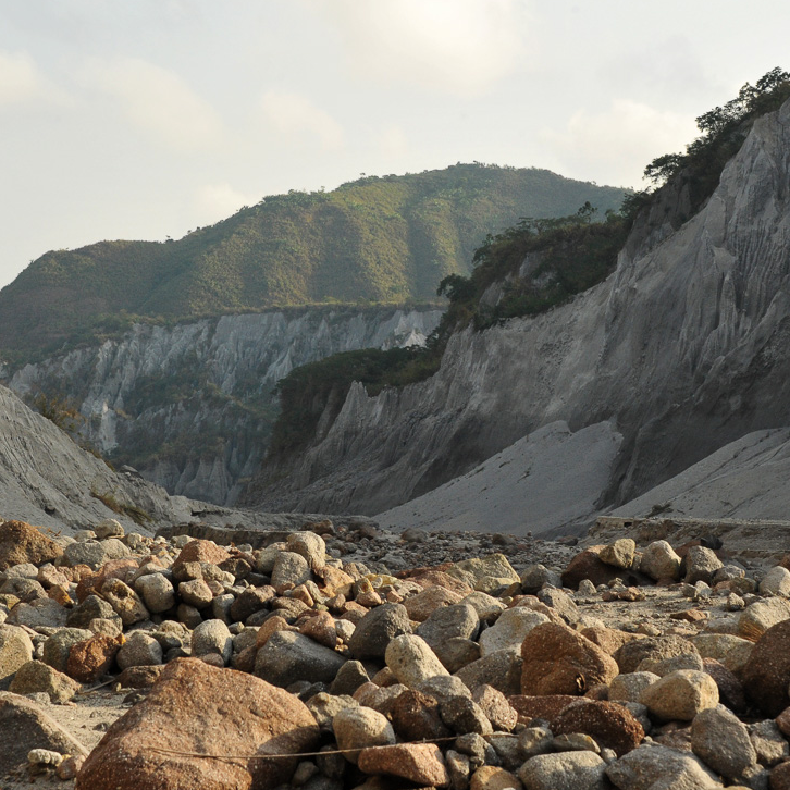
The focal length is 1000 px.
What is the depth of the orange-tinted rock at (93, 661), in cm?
489.5
